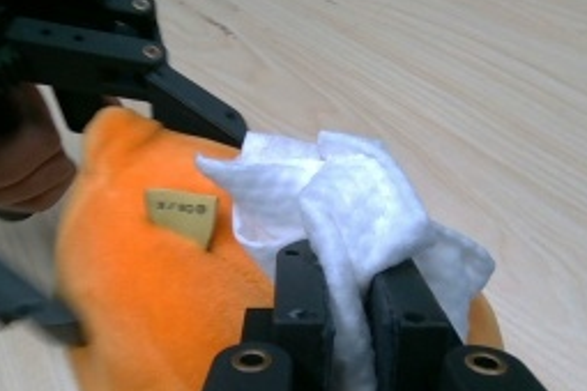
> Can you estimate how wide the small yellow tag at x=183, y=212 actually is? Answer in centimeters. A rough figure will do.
1cm.
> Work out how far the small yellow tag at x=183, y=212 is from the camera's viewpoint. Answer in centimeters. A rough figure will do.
12cm.
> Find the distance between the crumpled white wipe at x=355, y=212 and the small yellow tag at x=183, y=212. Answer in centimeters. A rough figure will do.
4cm.
